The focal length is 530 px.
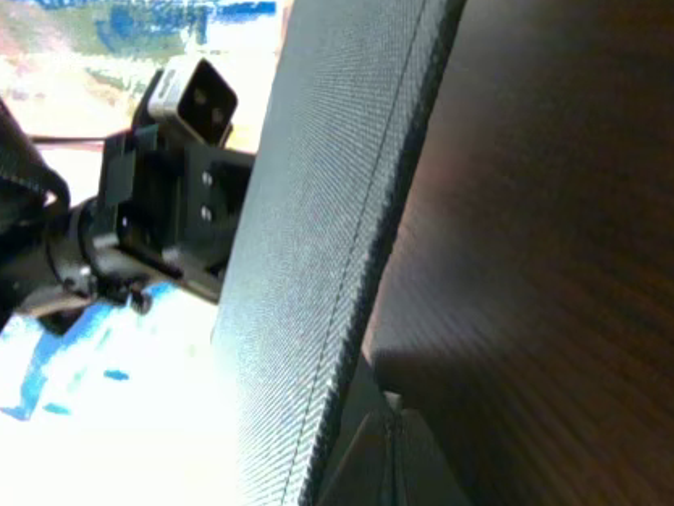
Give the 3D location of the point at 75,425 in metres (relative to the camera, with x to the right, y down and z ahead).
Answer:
(-0.642, 0.428, 1.348)

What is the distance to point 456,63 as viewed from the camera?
204 mm

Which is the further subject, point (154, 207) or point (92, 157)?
point (92, 157)

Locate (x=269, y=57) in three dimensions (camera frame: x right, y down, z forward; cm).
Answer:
(-13.5, -39.8, 108.5)

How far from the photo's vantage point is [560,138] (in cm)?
13.8

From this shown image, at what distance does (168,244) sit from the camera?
26.6 cm

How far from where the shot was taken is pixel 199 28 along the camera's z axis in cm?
105.0

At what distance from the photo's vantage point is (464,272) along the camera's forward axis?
0.186 metres

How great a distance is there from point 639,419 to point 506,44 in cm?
12.2

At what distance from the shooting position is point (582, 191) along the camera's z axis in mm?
127

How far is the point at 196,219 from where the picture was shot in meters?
0.270

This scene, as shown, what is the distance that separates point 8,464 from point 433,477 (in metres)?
1.596

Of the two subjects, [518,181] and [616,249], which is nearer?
[616,249]

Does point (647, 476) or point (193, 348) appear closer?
point (647, 476)

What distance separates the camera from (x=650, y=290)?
10.4 centimetres

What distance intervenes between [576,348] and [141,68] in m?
1.102

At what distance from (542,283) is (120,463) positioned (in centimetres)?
150.0

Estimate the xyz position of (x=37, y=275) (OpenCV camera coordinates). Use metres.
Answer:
(-0.163, 0.013, 0.303)

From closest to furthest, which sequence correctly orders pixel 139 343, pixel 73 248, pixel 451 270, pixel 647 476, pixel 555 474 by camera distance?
pixel 647 476 < pixel 555 474 < pixel 451 270 < pixel 73 248 < pixel 139 343

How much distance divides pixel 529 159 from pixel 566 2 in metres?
0.043

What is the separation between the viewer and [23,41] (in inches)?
39.86

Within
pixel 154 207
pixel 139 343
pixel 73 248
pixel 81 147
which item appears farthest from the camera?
pixel 139 343

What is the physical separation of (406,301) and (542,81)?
120 mm
